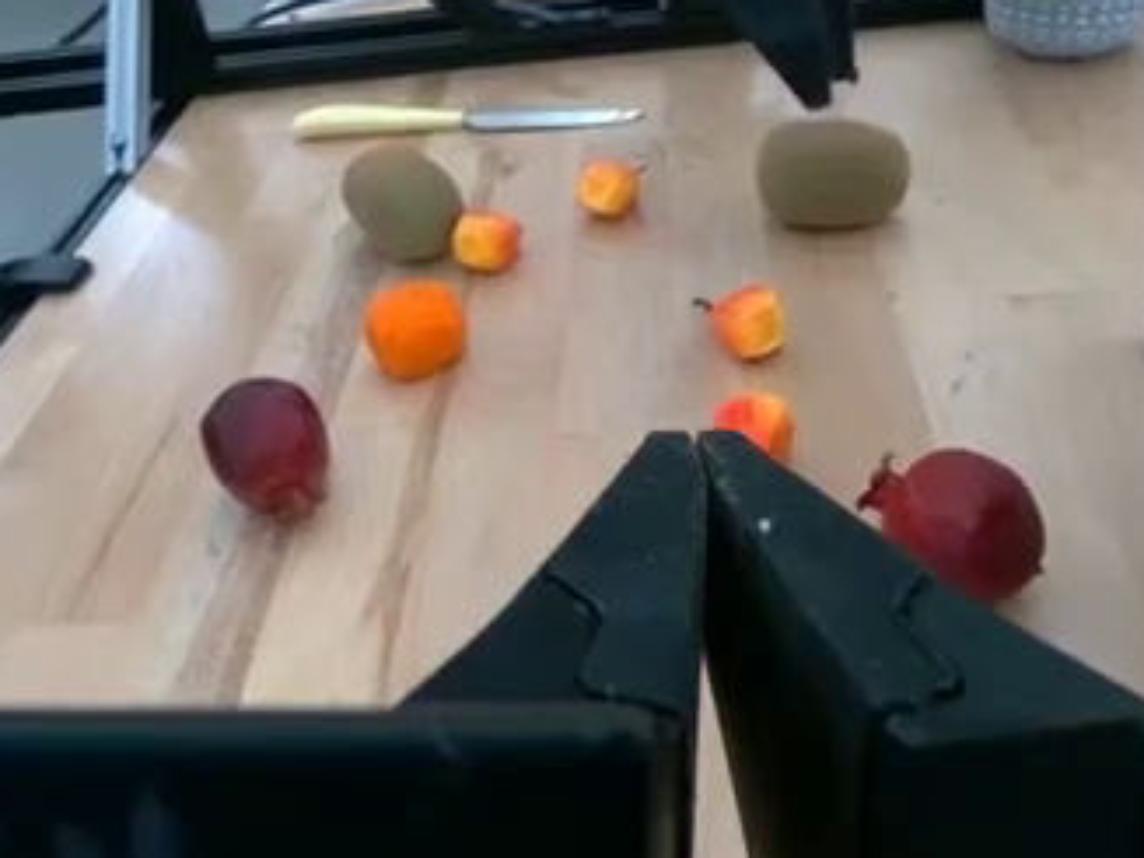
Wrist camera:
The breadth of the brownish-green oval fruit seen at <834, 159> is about 6.9cm.
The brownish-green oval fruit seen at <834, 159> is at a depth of 51.8cm.
